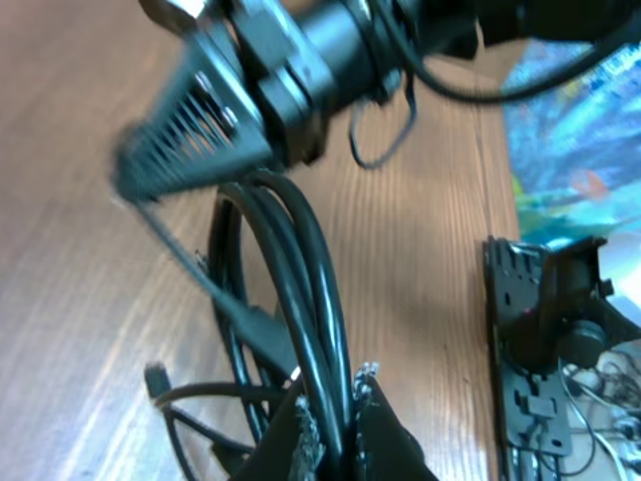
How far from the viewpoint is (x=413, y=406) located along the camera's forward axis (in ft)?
1.366

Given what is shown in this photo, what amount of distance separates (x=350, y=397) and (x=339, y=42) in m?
0.171

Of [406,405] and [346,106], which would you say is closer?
[346,106]

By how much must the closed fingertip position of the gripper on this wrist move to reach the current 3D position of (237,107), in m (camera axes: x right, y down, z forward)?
(-0.042, -0.094, 0.103)

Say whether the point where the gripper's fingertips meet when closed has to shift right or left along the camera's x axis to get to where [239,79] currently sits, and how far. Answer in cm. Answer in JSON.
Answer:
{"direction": "left", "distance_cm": 4.1}

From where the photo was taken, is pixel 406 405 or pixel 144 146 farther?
pixel 406 405

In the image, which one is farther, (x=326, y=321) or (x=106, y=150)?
(x=106, y=150)

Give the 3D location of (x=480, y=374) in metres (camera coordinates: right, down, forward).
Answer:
(0.169, 0.142, 0.450)

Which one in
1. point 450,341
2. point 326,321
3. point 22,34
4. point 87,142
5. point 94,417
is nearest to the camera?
point 326,321

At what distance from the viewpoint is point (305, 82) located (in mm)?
181

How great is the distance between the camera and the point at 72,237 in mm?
440

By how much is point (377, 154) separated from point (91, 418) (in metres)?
0.449

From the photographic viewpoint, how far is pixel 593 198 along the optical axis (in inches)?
39.87

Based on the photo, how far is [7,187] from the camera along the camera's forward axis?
455mm

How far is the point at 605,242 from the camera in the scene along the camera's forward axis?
13.12 inches

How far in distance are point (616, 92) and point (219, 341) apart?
0.862 metres

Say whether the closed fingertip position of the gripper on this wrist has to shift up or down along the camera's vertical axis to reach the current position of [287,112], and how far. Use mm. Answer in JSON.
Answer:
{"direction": "up", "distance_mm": 87}

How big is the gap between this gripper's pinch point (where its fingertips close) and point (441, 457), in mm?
360

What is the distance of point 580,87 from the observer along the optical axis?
0.806 m

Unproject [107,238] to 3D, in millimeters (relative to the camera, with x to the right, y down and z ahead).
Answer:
(-213, -2, 447)

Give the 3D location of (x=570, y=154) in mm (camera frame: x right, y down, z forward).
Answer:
(557, -192, 930)

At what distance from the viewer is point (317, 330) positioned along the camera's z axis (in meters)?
0.087

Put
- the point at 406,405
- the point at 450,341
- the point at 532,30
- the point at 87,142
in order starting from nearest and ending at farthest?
1. the point at 532,30
2. the point at 406,405
3. the point at 450,341
4. the point at 87,142

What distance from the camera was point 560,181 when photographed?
0.991 meters

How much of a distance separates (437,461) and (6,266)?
0.434 meters

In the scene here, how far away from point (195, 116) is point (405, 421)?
1.100 feet

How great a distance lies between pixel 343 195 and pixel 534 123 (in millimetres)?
573
